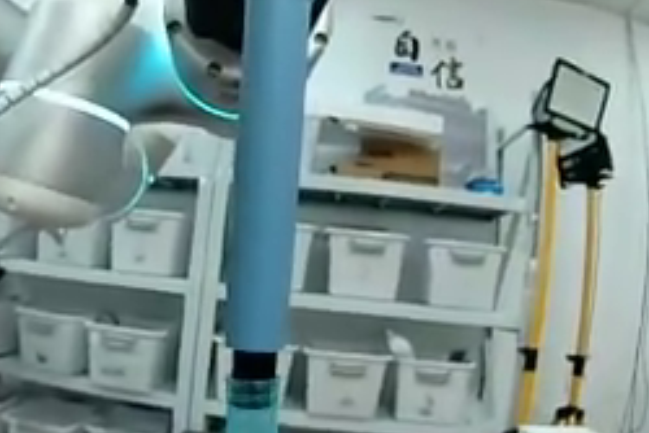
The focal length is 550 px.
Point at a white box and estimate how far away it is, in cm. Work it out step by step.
Pixel: (367, 257)
Edges: (331, 261), (401, 266)
Apparent size = √((401 - 331)² + (266 - 261)²) = 70 px
Physical size ≈ 24.6 cm
Distance = focal length × physical size / apparent size = 550 × 24.6 / 70 = 193.3 cm
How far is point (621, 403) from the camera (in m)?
2.15
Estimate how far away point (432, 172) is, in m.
2.05
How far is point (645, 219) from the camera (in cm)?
220.2
